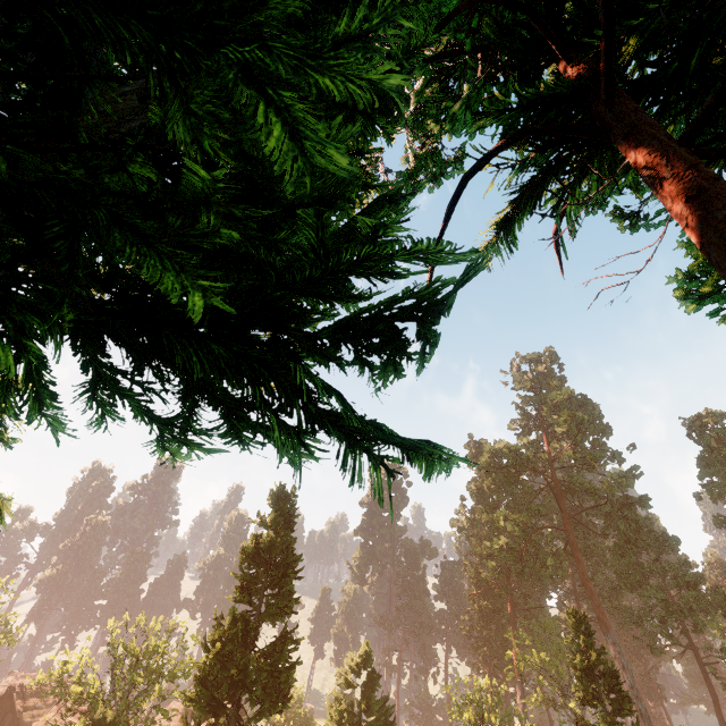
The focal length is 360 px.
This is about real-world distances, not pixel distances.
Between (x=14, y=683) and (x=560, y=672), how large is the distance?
82478mm

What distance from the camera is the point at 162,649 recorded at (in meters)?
28.4

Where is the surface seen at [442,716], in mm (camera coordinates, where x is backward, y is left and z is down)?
(-67188, -14802, 65403)

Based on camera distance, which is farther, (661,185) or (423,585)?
(423,585)

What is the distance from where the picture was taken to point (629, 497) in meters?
46.7

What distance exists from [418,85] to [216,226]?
30.0 feet

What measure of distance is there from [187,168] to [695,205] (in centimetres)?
526

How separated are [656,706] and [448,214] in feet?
294

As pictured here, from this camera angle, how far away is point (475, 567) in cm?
5675

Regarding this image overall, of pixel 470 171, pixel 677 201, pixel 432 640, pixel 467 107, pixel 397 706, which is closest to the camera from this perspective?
pixel 677 201

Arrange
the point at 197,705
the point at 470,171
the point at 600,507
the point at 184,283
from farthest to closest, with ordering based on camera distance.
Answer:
the point at 600,507, the point at 197,705, the point at 470,171, the point at 184,283

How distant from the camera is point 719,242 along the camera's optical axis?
3.63 metres

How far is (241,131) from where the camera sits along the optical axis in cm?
307

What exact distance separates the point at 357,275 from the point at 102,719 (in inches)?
1392

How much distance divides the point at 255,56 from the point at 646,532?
2341 inches

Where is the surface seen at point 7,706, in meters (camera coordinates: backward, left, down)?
(-37.09, 36.34, 35.07)

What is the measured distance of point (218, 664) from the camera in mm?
23062

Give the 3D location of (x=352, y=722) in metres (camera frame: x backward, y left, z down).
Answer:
(-30.03, 0.89, 29.70)

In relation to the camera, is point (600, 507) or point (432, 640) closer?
point (600, 507)

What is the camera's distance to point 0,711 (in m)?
36.8

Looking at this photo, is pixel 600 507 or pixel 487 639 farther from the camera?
pixel 487 639

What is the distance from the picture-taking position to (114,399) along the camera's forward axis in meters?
2.48

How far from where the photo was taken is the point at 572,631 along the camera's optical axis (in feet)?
96.3
